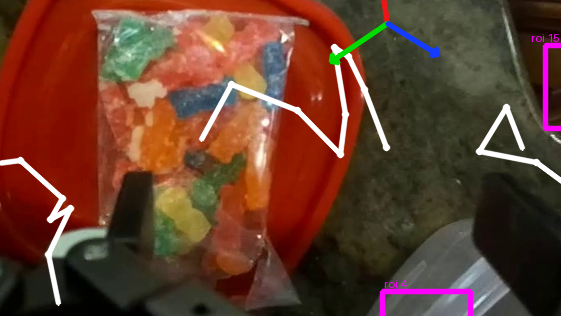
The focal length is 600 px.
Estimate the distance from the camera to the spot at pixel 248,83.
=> 244 millimetres
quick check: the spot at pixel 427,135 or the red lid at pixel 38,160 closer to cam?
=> the red lid at pixel 38,160
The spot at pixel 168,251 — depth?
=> 252 millimetres
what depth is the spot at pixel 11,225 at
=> 255 millimetres
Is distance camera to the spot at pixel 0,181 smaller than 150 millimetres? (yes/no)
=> no
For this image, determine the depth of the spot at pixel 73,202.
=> 263 millimetres
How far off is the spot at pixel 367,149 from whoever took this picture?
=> 294 millimetres
